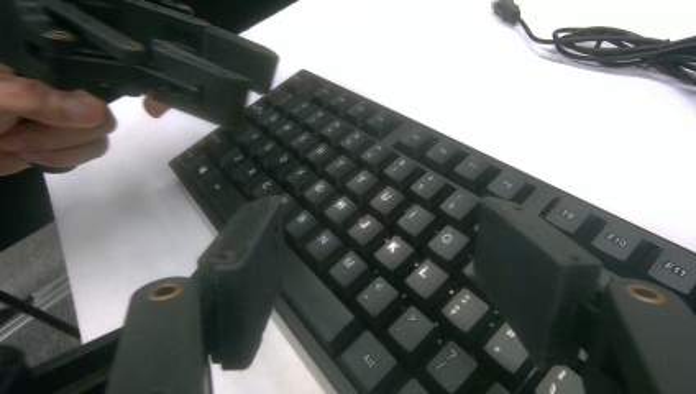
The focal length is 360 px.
**Question:** please estimate depth for the spot at pixel <591, 100>
Round it.
**Answer:** About 22 centimetres

**Question:** How far is the spot at pixel <301, 171> from where the picture was taken? Round it.
**Answer:** About 21 centimetres

**Question:** Any idea how far the spot at pixel <58, 261> is from the spot at pixel <301, 171>? Round it.
**Answer:** About 134 centimetres

